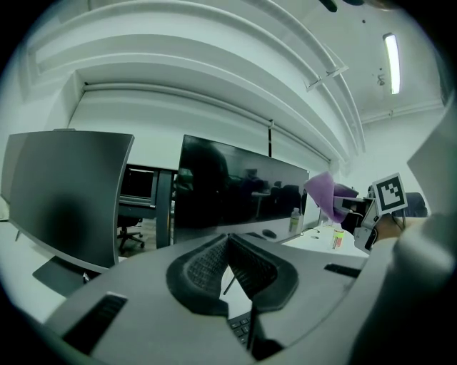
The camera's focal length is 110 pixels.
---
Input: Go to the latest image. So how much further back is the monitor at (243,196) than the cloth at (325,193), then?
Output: Around 13.1 cm, I think.
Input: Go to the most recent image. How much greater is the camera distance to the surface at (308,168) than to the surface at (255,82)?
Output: Something like 59.5 cm.
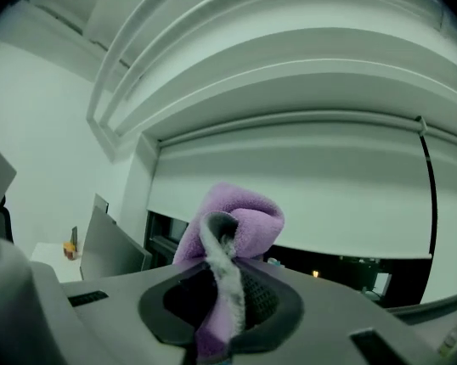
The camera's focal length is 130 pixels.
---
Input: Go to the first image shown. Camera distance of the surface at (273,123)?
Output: 99.5 cm from the camera.
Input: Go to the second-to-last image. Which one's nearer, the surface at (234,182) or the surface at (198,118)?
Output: The surface at (234,182) sits closer.
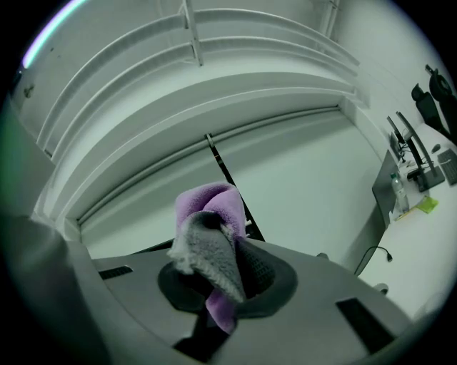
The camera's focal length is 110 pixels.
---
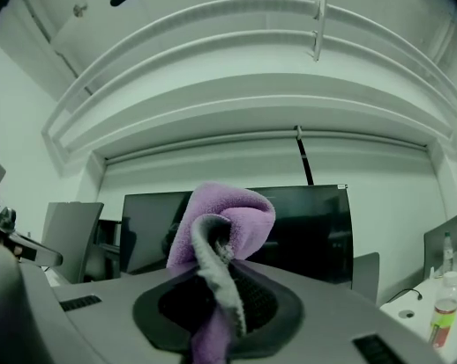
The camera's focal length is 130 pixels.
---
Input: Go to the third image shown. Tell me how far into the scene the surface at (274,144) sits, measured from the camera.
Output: The surface at (274,144) sits about 72.3 cm away.
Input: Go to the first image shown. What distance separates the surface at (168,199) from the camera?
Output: The camera is 66.2 cm from the surface at (168,199).
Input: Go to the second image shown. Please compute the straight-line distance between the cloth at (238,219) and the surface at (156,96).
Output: 113.8 cm or so.
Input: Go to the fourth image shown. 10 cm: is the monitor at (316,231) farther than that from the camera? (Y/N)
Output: Y.
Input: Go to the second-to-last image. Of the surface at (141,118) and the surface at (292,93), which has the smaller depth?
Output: It looks like the surface at (141,118) is nearer.
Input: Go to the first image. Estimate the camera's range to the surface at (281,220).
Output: 42.5 cm or so.
